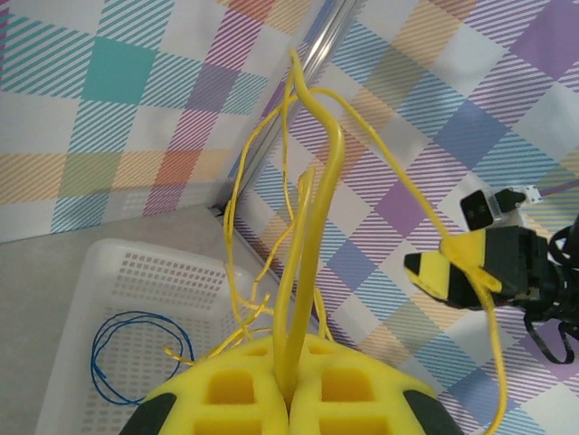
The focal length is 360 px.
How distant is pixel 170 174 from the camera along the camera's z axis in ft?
2.313

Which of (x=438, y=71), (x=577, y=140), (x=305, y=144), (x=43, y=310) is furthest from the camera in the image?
(x=305, y=144)

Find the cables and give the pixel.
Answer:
[312, 217]

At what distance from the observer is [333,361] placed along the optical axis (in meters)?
0.074

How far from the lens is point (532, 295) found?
0.314 meters

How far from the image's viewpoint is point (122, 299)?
55.6cm

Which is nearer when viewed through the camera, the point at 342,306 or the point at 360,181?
the point at 360,181

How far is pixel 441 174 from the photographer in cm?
65.3

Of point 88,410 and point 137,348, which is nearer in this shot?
point 88,410

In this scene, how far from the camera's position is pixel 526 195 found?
15.04 inches

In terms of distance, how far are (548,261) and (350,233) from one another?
1.464 feet

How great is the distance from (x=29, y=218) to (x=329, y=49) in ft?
2.030

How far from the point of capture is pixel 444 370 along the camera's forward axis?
704 mm

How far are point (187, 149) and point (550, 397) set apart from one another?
78.8 centimetres

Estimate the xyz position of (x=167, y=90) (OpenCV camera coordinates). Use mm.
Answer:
(-183, -201, 554)

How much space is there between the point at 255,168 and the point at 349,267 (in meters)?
0.324

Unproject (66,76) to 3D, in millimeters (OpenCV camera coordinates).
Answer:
(-268, -174, 432)

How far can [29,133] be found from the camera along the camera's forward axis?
0.450 meters
